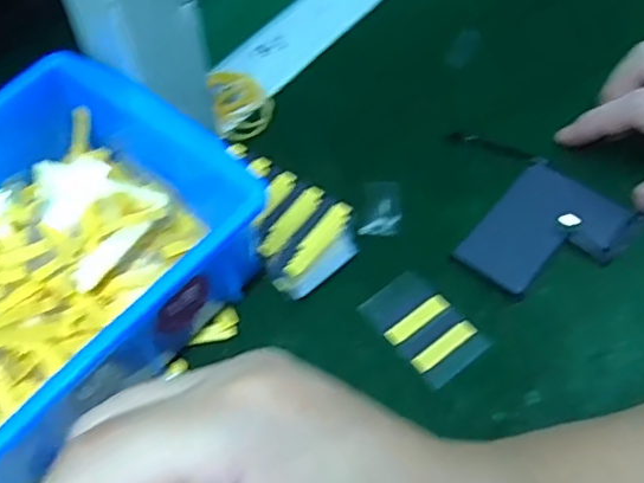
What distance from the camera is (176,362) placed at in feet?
0.947

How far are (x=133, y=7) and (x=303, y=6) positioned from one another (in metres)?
0.202

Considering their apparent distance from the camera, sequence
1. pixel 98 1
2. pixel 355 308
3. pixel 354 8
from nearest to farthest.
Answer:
pixel 98 1 → pixel 355 308 → pixel 354 8

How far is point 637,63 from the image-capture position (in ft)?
1.098

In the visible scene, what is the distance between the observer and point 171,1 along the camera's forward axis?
0.913 feet

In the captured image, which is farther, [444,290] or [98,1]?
[444,290]

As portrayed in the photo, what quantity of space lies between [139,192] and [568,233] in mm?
203

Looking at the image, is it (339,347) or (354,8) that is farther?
(354,8)

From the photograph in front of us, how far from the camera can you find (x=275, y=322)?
0.299 meters

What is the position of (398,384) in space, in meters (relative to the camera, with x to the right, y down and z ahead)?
(0.032, 0.060, 0.282)

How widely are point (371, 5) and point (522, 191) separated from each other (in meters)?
0.172

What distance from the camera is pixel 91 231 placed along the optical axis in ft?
0.978

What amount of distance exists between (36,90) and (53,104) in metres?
0.012

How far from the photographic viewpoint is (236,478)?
13.3 cm

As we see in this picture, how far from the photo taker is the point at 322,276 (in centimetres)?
30.5

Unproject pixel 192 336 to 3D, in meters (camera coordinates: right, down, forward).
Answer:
(-0.058, 0.043, 0.297)

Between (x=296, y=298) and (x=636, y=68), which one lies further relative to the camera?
(x=636, y=68)

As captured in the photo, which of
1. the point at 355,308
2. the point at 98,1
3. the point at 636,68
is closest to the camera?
the point at 98,1

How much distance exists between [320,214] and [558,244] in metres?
0.113

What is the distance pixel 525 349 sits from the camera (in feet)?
0.954

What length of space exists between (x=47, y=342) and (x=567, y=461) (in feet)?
0.649

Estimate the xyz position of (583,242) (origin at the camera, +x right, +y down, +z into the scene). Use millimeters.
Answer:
(123, 0, 319)

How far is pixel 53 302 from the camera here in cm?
27.5
